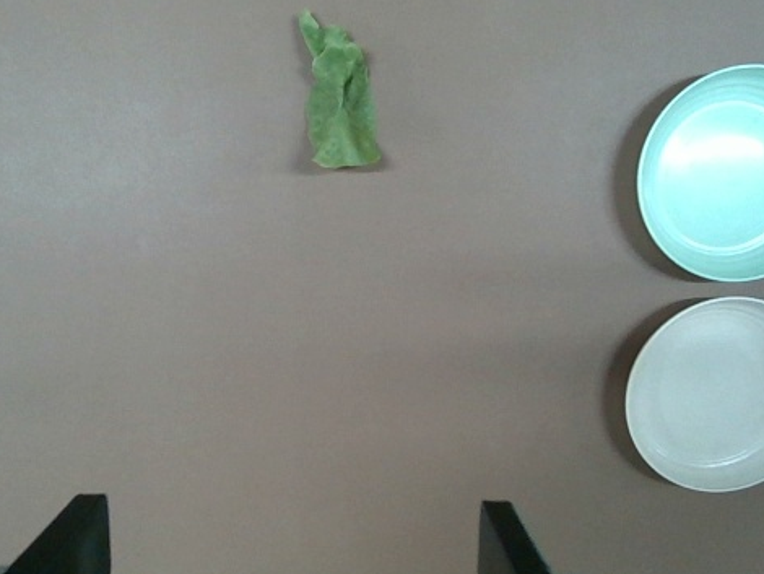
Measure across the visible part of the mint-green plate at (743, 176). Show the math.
Real size ≈ 20.0 cm
Opposite edges: (743, 65), (743, 280)
Size in the image = 280 - 65 = 215 px
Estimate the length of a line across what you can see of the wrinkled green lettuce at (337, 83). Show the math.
Real size ≈ 13.3 cm
Opposite edges: (331, 27), (346, 166)
Size in the image = √((346 - 331)² + (166 - 27)²) = 140 px
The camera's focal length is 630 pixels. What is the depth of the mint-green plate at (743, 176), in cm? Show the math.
Distance from the camera = focal length × real size / size in the image = 630 × 20.0 / 215 = 58.6 cm
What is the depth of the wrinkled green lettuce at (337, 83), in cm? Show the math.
Distance from the camera = focal length × real size / size in the image = 630 × 13.3 / 140 = 59.9 cm
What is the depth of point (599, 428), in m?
0.64
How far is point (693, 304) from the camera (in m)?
0.62
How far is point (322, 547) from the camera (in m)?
0.66
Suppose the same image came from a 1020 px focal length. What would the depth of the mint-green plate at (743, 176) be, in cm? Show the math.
Distance from the camera = focal length × real size / size in the image = 1020 × 20.0 / 215 = 94.9 cm
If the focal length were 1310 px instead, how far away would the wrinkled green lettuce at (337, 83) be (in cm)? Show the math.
Distance from the camera = focal length × real size / size in the image = 1310 × 13.3 / 140 = 124.5 cm
